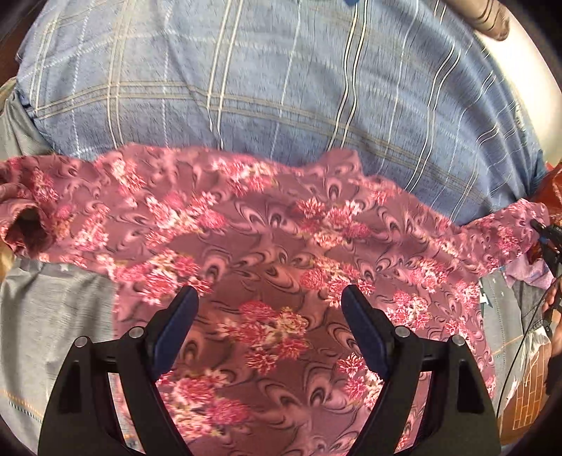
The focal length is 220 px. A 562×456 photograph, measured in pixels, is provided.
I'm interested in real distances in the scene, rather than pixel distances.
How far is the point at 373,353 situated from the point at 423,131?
1.091 ft

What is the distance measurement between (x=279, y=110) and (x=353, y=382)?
29.9cm

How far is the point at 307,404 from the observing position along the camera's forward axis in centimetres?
12.6

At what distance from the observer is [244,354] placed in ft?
0.471

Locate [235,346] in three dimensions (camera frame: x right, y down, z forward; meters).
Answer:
(-0.028, 0.088, 0.146)

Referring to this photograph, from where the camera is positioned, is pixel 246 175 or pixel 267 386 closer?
pixel 267 386

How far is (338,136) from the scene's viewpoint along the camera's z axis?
259 mm

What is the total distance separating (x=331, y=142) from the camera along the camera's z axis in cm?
26.4

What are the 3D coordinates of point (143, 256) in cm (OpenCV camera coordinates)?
(-12.2, 2.4, 17.7)

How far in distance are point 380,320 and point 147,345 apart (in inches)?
3.68

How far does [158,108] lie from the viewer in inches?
8.55

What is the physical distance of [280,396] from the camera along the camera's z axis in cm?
12.8

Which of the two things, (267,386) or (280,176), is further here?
(280,176)

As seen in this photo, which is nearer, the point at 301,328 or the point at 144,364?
the point at 144,364

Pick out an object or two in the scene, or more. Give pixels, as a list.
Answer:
- grey sheet (46, 316)

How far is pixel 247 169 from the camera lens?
0.771 feet

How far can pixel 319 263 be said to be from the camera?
213mm

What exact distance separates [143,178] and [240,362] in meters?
0.220
